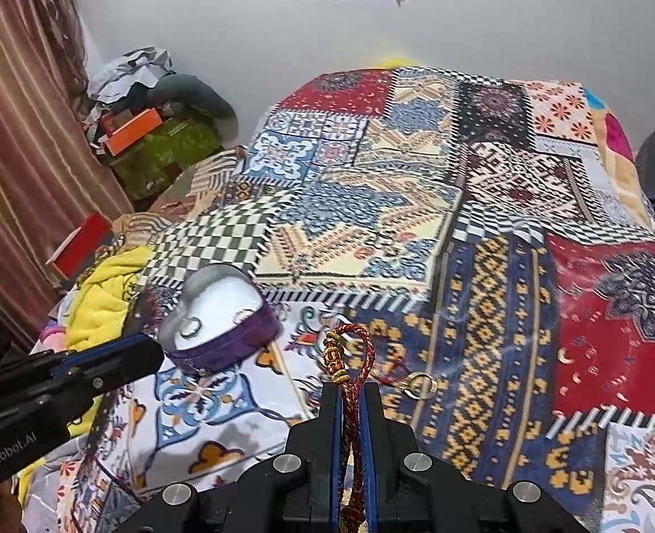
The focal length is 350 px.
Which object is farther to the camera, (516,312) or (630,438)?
(516,312)

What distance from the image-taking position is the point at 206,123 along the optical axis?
5.550ft

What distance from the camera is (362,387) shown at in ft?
0.366

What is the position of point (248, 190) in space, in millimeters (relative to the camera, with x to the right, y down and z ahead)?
(-140, -137, 606)

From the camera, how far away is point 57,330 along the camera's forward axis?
2.085ft

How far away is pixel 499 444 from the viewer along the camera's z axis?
0.157m

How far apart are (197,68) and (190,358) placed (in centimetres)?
180.0

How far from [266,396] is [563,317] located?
0.217 m

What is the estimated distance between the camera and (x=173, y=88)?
1.404m

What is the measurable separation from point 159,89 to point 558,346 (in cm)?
175.9

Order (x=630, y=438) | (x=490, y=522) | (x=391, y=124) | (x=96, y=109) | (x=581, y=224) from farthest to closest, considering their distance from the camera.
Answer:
(x=96, y=109) → (x=391, y=124) → (x=581, y=224) → (x=630, y=438) → (x=490, y=522)

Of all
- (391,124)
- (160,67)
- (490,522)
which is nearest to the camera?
(490,522)

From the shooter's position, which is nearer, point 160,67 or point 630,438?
point 630,438

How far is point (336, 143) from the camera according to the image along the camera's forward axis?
0.646 metres

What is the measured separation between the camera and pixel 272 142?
25.59 inches

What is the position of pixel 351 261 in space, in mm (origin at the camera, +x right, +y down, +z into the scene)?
(19, -4, 287)

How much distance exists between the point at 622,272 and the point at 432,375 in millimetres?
162

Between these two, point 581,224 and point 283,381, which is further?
point 581,224

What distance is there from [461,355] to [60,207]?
2.016 m

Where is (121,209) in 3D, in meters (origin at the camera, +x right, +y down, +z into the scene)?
(-1.155, -0.347, 1.711)

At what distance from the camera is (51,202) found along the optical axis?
4.678 feet

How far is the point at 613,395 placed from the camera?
0.126 metres

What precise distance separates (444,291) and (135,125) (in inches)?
63.78
